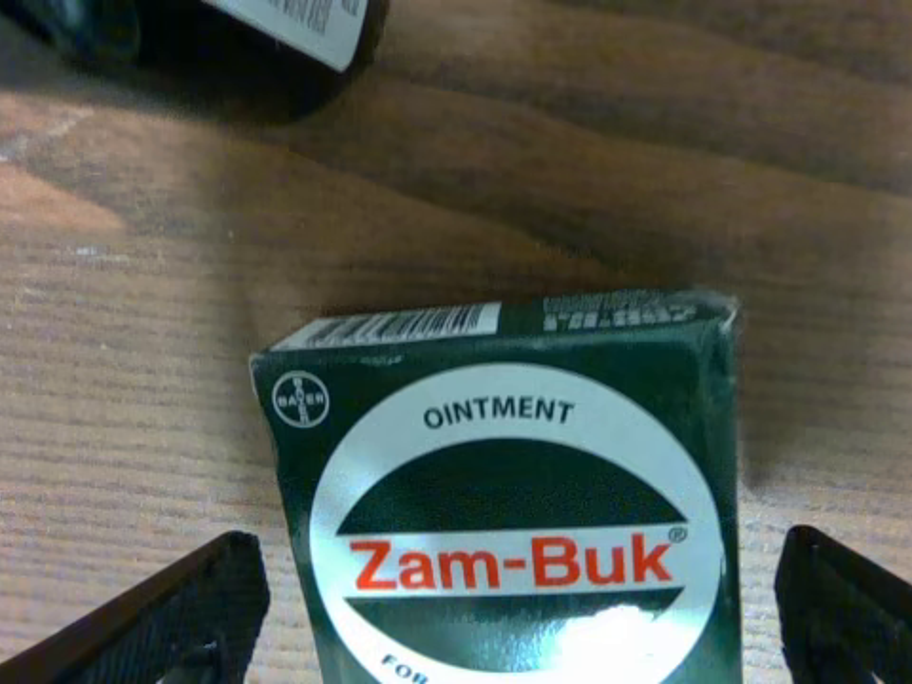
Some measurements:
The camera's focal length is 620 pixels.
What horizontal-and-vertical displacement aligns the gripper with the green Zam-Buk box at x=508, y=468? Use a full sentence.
Aligning the claw with the green Zam-Buk box at x=508, y=468 in the tool frame takes 0.1 in to the right and 0.9 in up.
